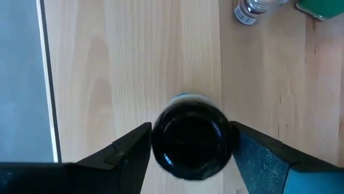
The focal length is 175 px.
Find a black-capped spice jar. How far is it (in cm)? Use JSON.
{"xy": [194, 141], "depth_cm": 9.0}
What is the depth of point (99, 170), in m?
0.046
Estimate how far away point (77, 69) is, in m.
0.198
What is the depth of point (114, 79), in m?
0.196
